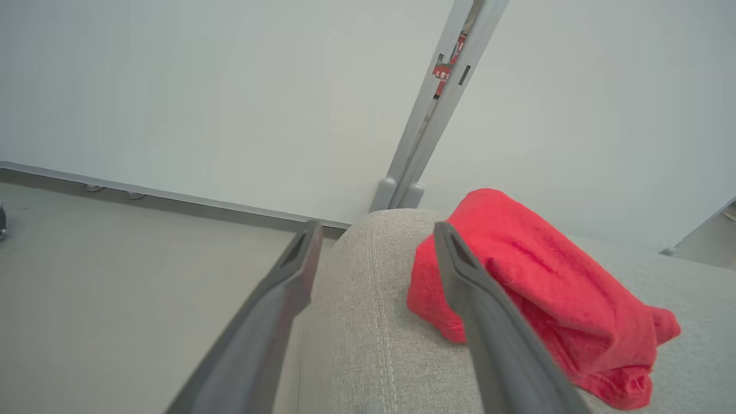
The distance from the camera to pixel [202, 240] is 63.9 centimeters.
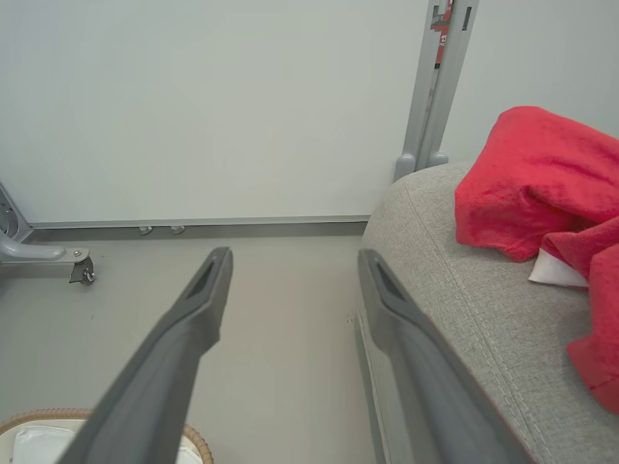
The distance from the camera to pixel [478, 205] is 26.5 centimeters.
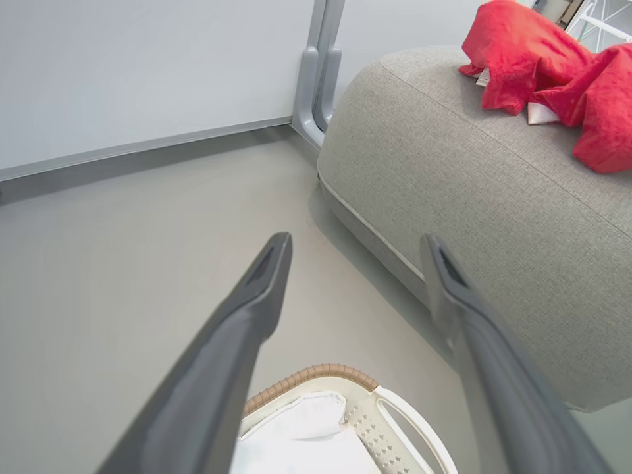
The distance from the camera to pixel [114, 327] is 45.5 centimeters.
